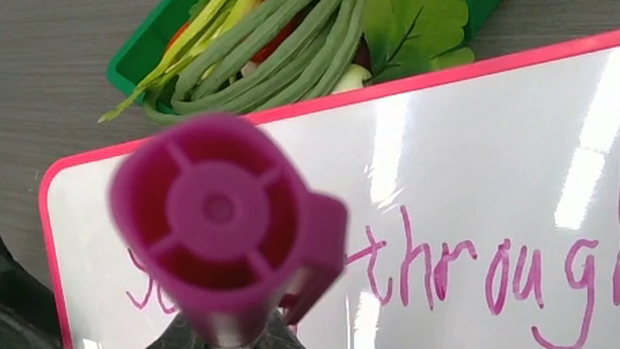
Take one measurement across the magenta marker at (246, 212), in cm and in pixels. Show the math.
Actual size ≈ 2.0 cm
Edge pixels: (159, 282), (296, 172)
Size in the image = √((296 − 159)² + (282 − 172)²) = 176 px
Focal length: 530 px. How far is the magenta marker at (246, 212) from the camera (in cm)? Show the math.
Depth = focal length × actual size ÷ size in the image = 530 × 2.0 ÷ 176 = 6.0 cm
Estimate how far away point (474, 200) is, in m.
0.210
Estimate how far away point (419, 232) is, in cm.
22.0
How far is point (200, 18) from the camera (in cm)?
41.6
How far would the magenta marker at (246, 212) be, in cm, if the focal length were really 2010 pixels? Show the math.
Depth = focal length × actual size ÷ size in the image = 2010 × 2.0 ÷ 176 = 22.8 cm
